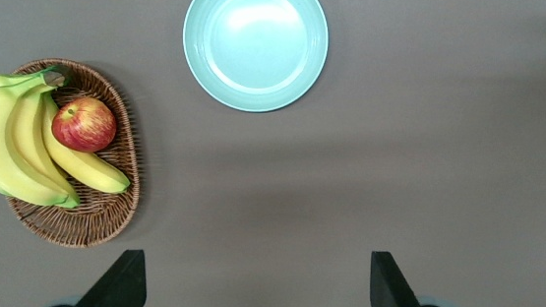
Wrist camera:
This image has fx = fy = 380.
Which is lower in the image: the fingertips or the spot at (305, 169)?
the fingertips

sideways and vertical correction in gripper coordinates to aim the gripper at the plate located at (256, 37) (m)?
0.029 left, 0.138 up

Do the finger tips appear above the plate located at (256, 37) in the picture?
no

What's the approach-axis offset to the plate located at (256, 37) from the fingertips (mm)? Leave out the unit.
385

